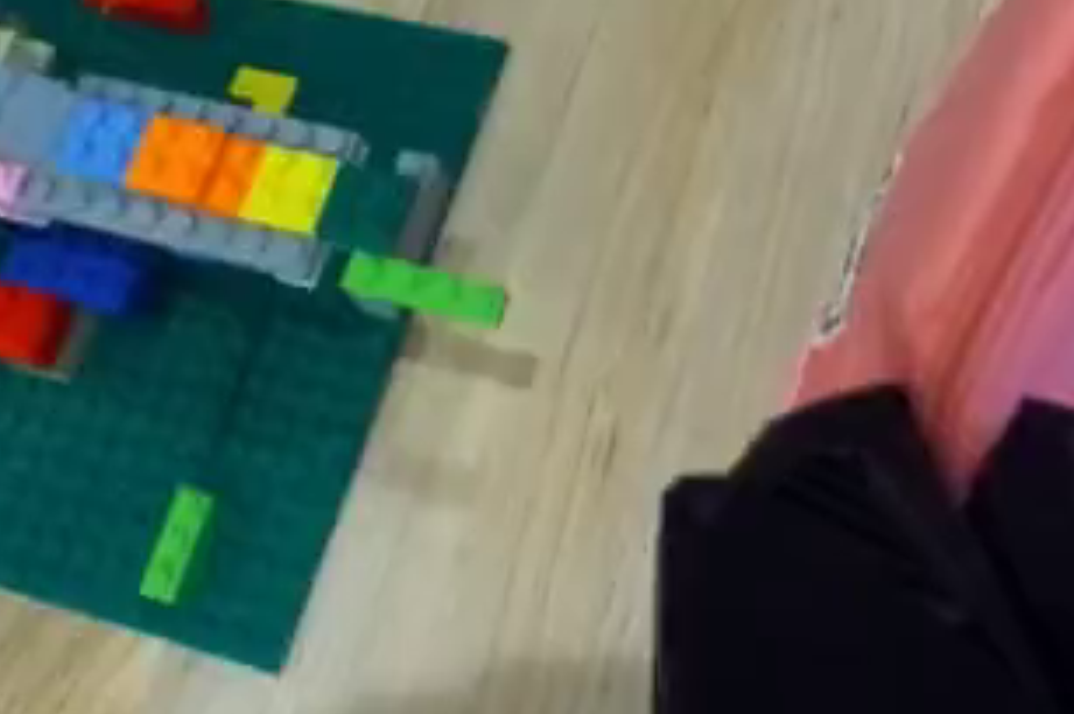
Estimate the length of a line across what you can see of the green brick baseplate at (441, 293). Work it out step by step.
Actual size ≈ 3.3 cm
Edges: (343, 271), (507, 308)
Size in pixels = √((507 - 343)² + (308 - 271)²) = 168 px
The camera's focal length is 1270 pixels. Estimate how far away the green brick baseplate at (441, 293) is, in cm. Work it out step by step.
Depth = focal length × actual size / size in pixels = 1270 × 3.3 / 168 = 24.9 cm
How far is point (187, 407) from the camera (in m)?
0.29
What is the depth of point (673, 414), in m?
0.28
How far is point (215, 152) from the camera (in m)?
0.25
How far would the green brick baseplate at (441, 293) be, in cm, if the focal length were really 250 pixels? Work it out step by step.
Depth = focal length × actual size / size in pixels = 250 × 3.3 / 168 = 4.9 cm
